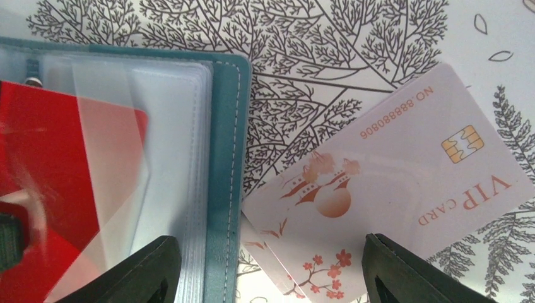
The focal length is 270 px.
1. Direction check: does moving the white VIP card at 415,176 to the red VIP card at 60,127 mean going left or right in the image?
left
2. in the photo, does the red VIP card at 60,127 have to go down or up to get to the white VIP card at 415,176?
down
